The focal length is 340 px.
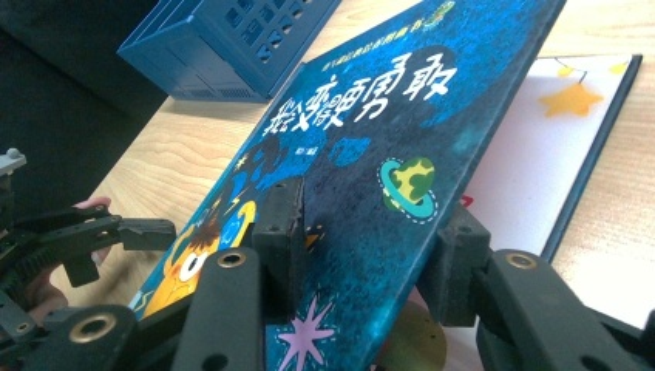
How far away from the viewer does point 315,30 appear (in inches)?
12.20

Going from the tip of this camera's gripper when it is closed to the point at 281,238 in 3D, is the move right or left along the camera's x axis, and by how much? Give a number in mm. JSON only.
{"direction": "left", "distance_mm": 19}

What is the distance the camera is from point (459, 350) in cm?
11.1

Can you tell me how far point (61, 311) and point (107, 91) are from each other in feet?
3.52

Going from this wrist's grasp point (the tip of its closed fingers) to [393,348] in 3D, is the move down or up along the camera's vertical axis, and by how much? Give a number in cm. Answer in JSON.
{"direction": "down", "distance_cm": 5.2}

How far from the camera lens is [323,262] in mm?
90

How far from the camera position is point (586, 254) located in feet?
0.35

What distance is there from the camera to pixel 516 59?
83mm

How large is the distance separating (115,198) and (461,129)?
1.408 feet

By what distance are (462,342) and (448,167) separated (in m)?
0.07

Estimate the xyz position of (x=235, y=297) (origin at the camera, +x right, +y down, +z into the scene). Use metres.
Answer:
(-0.016, 0.020, 0.059)

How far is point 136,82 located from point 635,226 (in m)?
1.25

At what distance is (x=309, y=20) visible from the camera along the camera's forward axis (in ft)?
1.00

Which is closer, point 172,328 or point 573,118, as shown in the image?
point 172,328

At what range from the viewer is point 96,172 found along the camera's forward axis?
1.05 meters

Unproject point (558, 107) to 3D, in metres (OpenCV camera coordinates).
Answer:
(0.096, -0.033, 0.137)

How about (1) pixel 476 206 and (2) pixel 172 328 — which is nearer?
(2) pixel 172 328

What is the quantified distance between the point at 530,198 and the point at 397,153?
0.213ft

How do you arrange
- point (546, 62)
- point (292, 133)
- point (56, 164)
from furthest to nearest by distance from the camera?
point (56, 164) > point (292, 133) > point (546, 62)

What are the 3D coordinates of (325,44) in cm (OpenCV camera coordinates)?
(-0.1, -12.5, 29.4)

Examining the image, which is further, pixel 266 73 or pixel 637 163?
pixel 266 73

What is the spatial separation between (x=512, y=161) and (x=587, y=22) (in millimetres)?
78

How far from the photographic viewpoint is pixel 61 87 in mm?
958

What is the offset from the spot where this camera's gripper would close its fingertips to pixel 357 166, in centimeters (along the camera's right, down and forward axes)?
(0.1, -1.5, -0.2)

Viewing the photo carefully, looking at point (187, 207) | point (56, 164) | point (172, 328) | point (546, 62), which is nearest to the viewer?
point (172, 328)

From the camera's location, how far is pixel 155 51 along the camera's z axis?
1.096ft

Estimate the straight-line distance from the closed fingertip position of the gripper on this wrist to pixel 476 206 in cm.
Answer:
5.6
